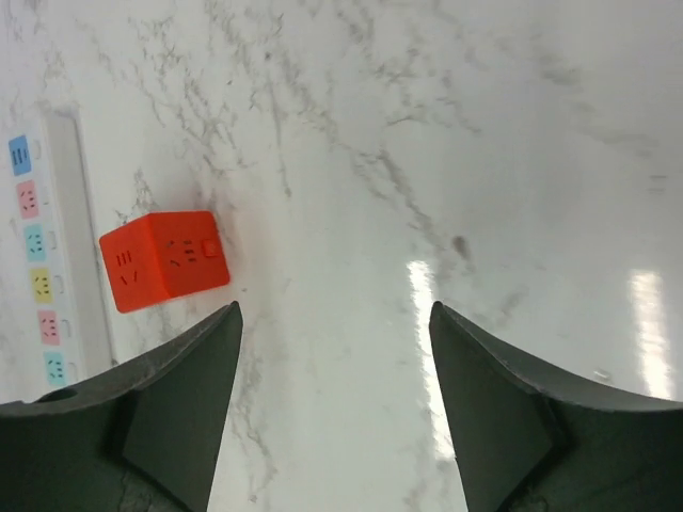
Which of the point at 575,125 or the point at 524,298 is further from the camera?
the point at 524,298

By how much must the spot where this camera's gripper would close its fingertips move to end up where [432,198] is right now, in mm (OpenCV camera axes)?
(55, -54, 89)

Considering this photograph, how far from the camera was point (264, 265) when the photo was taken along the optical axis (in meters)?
0.304

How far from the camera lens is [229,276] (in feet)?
1.053

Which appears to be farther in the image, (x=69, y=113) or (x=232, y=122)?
(x=69, y=113)

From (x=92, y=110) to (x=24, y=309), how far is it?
27.0 centimetres

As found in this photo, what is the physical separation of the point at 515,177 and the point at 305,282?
14.8 centimetres

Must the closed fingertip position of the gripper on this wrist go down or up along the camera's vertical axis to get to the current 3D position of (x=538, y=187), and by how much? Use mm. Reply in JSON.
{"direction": "up", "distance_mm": 56}

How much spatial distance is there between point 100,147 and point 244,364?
24.2cm

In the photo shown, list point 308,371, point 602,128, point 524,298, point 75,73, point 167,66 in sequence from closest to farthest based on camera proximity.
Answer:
point 602,128
point 524,298
point 308,371
point 167,66
point 75,73

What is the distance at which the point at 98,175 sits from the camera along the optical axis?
388mm

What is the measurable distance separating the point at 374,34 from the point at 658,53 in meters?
0.141

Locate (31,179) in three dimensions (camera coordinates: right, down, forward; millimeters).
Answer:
(-290, -73, 388)

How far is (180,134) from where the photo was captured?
1.078 ft

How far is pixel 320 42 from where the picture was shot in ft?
0.854

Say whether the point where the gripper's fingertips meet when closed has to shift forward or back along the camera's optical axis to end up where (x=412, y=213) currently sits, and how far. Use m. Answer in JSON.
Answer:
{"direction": "forward", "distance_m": 0.096}

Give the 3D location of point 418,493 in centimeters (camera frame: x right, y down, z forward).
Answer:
(5.1, 15.2, 26.5)

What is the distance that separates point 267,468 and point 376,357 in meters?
0.143

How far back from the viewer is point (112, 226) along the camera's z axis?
0.387m

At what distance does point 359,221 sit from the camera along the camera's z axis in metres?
0.263

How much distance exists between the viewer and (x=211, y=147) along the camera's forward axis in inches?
12.39

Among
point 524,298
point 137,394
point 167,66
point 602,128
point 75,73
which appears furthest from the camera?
point 75,73

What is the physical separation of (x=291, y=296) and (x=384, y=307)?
7.1 cm

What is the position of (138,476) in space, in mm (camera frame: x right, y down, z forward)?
(-36, 39, 74)

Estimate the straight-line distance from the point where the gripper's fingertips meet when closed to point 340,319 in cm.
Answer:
13.0

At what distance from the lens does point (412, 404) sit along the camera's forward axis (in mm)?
260

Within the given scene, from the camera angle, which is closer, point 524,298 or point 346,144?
point 524,298
